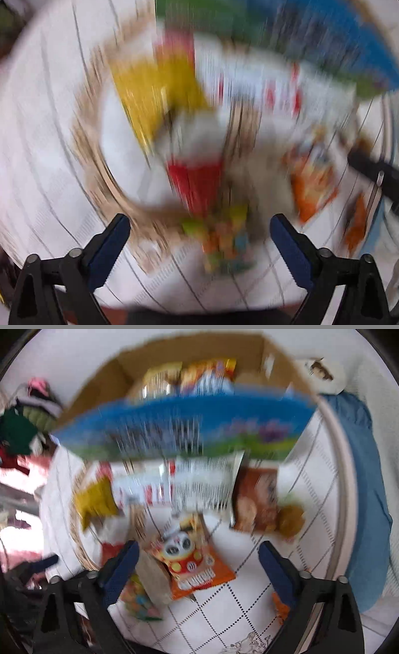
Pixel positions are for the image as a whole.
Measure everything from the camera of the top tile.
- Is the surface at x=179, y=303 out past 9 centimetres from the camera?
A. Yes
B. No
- A.
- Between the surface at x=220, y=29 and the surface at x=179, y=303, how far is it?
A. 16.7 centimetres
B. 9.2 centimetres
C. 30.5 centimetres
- C.
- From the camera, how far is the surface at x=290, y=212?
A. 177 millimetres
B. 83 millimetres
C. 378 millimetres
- A.
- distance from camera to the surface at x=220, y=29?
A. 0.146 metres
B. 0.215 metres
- A.
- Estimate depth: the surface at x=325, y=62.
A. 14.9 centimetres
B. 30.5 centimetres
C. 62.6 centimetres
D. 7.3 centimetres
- A.
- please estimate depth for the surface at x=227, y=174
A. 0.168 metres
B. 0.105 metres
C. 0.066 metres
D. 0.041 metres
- A.
